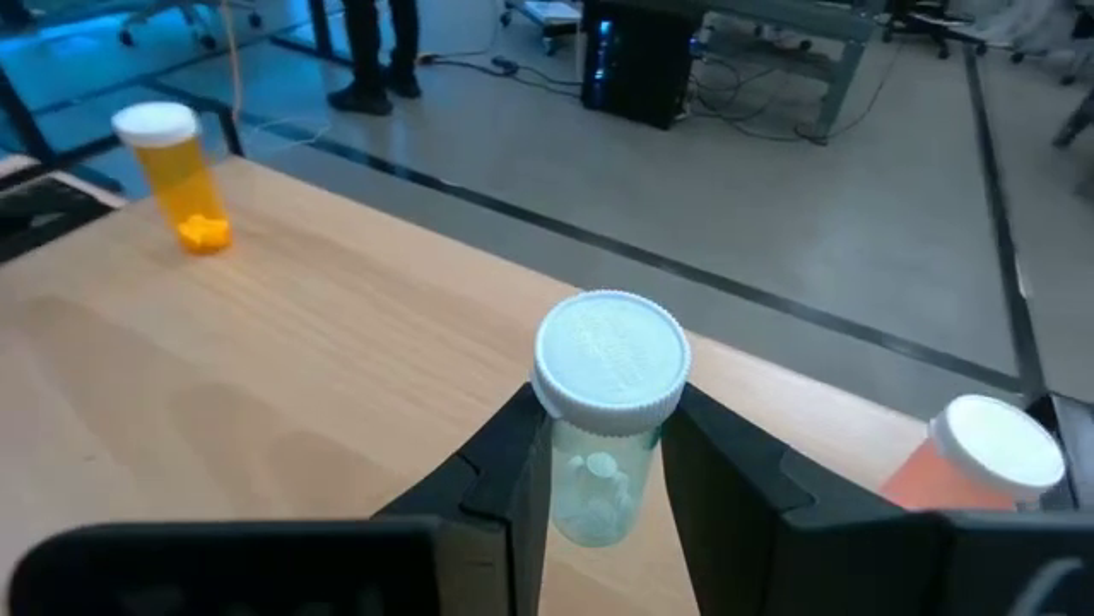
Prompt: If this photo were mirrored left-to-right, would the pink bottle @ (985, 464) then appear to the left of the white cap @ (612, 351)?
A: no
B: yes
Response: B

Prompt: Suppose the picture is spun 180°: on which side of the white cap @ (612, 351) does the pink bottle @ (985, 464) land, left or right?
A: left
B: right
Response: A

